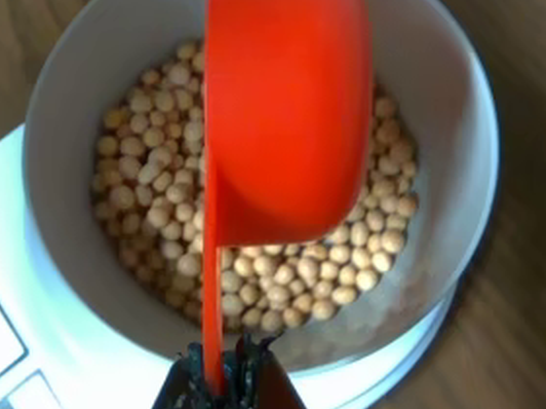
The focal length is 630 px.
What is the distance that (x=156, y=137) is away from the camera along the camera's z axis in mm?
189

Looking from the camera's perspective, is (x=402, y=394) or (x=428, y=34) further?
(x=402, y=394)

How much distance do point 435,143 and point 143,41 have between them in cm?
9.2

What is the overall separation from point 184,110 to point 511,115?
12.7 centimetres

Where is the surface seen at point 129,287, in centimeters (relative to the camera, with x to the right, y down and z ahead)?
(-4.2, 2.4, 18.1)

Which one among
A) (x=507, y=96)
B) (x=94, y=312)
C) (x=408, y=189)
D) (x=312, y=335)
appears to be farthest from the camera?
(x=507, y=96)

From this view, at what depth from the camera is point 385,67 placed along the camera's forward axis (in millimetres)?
191

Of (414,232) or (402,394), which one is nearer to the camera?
(414,232)

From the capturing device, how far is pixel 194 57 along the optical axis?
0.200 m

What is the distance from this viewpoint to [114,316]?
0.156 metres

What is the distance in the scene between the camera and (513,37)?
252 millimetres

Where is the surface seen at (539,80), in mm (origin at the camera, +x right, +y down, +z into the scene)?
(100, -47, 248)

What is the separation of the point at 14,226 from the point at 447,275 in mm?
148

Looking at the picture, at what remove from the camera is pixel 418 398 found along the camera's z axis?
0.736 ft

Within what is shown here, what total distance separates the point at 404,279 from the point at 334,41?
3.20 inches

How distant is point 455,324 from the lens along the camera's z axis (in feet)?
0.752

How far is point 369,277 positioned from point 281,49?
0.095 metres

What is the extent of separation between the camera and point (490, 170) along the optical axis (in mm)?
152

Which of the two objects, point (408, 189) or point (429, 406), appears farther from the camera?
point (429, 406)

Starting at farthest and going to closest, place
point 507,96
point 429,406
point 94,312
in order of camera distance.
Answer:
point 507,96 > point 429,406 > point 94,312

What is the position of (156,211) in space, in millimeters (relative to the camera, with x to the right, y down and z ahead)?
(-34, 2, 183)

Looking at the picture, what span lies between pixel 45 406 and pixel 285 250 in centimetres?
9.8

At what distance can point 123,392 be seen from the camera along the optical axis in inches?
8.07
